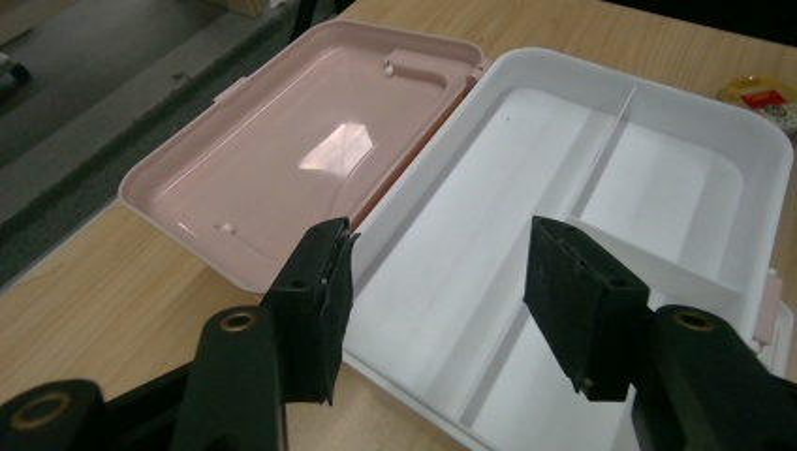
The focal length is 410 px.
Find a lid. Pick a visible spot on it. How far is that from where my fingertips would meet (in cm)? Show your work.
Where the fingertips would meet: at (433, 252), depth ≈ 11.4 cm
Lid: at (286, 160), depth ≈ 27.1 cm
Ahead = object depth - fingertip depth = 27.1 - 11.4 = 15.7 cm
Right of the fingertips ≈ -8.4 cm
Down from the fingertips ≈ -5.1 cm
Straight-line distance = √(ahead² + right² + down²) = √(15.7² + (-8.4)² + (-5.1)²) = 18.5 cm
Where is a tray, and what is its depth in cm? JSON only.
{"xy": [574, 143], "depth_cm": 24.2}
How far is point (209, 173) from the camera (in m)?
0.27
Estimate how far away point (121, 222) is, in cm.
36.2
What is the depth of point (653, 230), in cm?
20.8
